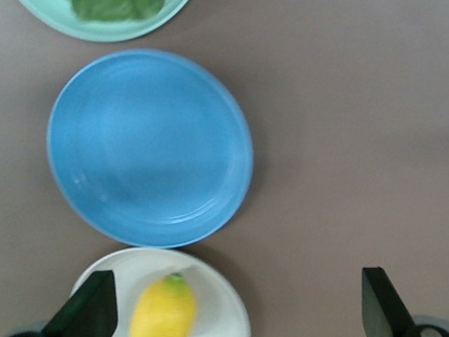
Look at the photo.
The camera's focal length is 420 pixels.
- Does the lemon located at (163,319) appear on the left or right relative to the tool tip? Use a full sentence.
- With respect to the fingers, the lemon located at (163,319) is located on the left.
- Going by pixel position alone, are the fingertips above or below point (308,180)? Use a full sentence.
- In the 2D image, the fingertips are below point (308,180).
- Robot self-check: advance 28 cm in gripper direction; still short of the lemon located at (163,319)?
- No
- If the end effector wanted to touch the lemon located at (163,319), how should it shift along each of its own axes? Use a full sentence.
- Using the gripper's own axes, the move from the fingertips to the lemon located at (163,319) is 8.6 cm left, 15.2 cm down and 21.4 cm forward.
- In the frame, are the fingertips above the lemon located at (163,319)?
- Yes.
